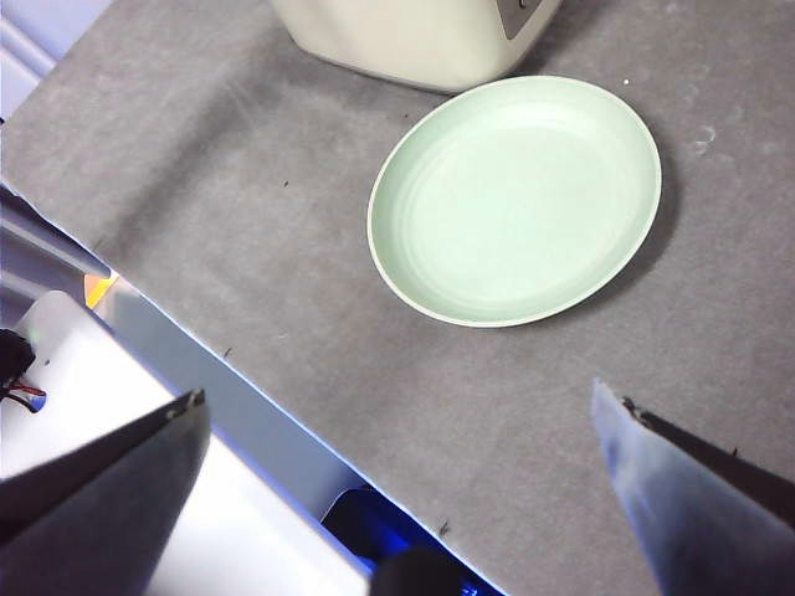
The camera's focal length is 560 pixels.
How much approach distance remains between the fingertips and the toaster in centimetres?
32.1 centimeters
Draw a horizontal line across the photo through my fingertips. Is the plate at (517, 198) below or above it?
above
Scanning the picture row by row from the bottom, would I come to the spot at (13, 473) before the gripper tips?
yes
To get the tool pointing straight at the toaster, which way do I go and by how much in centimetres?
right 3.2 centimeters and up 9.4 centimeters
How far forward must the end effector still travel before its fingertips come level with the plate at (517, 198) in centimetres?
28.1 centimeters
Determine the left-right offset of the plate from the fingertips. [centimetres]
right 7.9 centimeters
